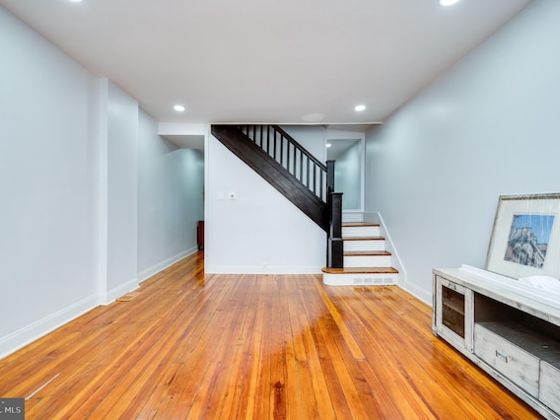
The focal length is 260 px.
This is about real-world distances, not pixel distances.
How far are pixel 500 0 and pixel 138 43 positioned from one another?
2.73 m

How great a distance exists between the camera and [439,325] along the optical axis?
2.17m

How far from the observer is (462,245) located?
2467 mm

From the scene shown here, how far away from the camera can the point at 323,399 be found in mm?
1457

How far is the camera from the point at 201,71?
2.67 m

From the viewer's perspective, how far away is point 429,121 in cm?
301

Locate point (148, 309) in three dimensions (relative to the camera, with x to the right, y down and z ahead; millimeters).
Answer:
(-1418, 1065, 2770)

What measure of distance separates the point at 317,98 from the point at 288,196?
5.35 feet

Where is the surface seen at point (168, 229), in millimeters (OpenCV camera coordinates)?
(-2059, 354, 4741)

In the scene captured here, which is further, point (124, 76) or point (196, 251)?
point (196, 251)

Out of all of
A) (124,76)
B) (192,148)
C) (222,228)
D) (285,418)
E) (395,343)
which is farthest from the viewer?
(192,148)

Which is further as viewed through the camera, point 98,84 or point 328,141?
point 328,141

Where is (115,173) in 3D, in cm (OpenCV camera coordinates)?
(-191, -43, 299)

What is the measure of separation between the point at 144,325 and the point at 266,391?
1.45 m

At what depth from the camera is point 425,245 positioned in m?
3.08

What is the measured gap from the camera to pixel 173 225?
4972mm

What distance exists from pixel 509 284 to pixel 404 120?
8.37ft

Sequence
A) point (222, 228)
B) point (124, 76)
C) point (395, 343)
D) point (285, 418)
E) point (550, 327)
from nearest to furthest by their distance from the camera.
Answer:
point (285, 418) → point (550, 327) → point (395, 343) → point (124, 76) → point (222, 228)

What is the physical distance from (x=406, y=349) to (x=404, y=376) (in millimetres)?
370

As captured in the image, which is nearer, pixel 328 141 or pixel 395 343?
pixel 395 343

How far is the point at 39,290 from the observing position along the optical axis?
83.3 inches

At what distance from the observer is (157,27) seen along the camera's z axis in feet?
6.60

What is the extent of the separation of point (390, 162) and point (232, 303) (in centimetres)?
301
